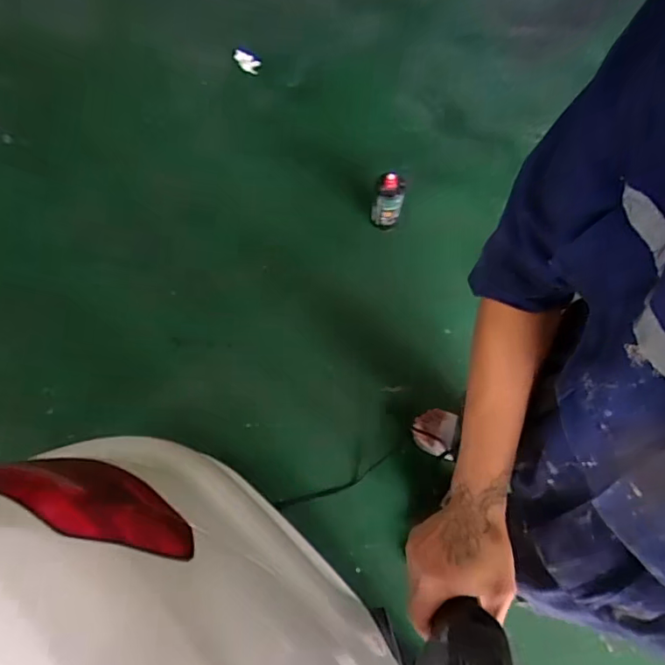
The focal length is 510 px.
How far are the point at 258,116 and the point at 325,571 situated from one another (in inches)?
51.70

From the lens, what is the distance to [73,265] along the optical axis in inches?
61.76

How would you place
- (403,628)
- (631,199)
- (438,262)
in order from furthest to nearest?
(438,262), (403,628), (631,199)

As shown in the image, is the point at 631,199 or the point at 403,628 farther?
the point at 403,628

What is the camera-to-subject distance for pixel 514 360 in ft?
1.501

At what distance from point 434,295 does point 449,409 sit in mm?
336

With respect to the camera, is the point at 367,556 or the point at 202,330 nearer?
the point at 367,556

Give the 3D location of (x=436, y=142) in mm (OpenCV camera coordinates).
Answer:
(325, -596, 1585)

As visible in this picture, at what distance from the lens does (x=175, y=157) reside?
1471 mm

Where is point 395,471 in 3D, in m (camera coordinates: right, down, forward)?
(0.171, 0.378, 1.380)

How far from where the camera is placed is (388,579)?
131.5 centimetres

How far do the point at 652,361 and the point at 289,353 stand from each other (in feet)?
4.092

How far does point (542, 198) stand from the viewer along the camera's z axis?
14.68 inches

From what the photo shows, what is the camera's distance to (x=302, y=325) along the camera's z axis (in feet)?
4.878

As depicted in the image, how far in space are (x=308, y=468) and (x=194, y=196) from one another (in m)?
0.866

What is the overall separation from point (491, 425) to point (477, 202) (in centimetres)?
124.7

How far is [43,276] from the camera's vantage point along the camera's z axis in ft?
5.151

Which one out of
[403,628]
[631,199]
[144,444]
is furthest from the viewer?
[403,628]

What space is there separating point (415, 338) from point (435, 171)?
0.545 m

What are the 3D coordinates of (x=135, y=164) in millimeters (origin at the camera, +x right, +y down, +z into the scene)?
(-567, -482, 1456)

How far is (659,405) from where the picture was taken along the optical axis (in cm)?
25.4

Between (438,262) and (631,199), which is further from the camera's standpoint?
(438,262)

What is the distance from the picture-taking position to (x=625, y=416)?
0.884 ft
